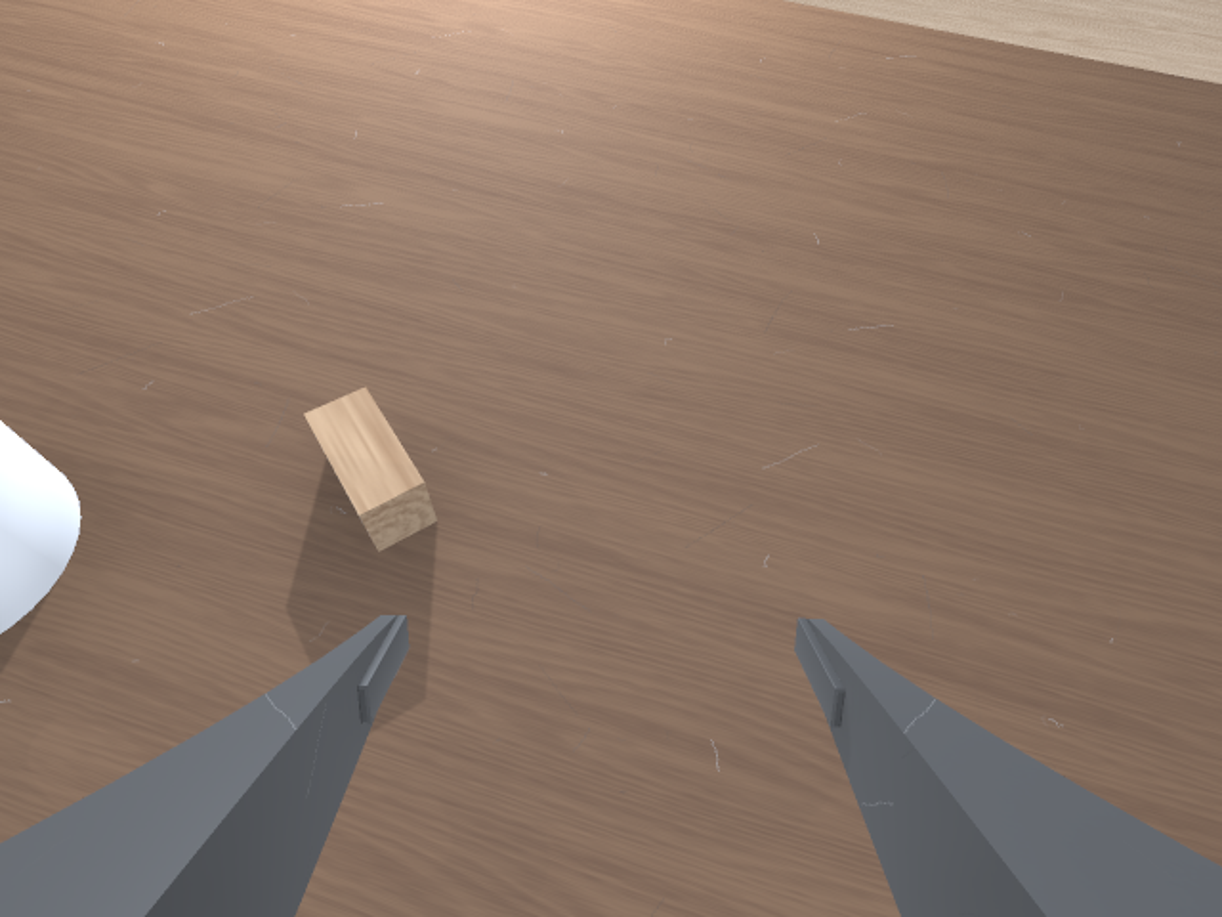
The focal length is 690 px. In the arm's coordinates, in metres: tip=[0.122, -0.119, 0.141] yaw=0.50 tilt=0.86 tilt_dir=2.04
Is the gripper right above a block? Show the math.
Block: pixel (373, 469)
Spot straight below the gripper: (591, 726)
Gap right in the image ≈ -0.078 m
Gap up in the image ≈ 0.078 m
Image right, in the arm's axes = (cos(yaw), sin(yaw)) = (cos(0.50), sin(0.50)) = (0.878, 0.479)
Image up, in the arm's axes = (-sin(yaw), cos(yaw)) = (-0.479, 0.878)
Move = gap right * image right + gap up * image up = -0.078 * (0.878, 0.479) + 0.078 * (-0.479, 0.878) = (-0.106, 0.031) m
Target = tip + move = (0.122, -0.119) + (-0.106, 0.031) = (0.016, -0.088) m
Distance to move = sqrt((-0.106)^2 + 0.031^2) = 0.110 m
Lined up (within 0.02 m)? 0.110 >= 0.02, so no
